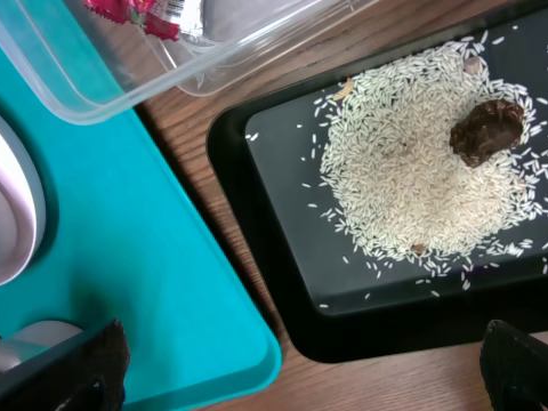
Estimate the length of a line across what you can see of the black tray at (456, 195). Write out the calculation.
True span ≈ 19.0 cm
Opposite edges: (432, 34), (479, 339)
Span in pixels = √((479 - 432)² + (339 - 34)²) = 309 px
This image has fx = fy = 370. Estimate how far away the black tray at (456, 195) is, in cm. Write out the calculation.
Depth = focal length × true span / span in pixels = 370 × 19.0 / 309 = 22.8 cm
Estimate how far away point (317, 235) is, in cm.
26.9
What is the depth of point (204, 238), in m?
0.286
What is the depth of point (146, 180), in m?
0.277
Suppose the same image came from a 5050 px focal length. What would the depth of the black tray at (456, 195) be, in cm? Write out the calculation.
Depth = focal length × true span / span in pixels = 5050 × 19.0 / 309 = 310.5 cm
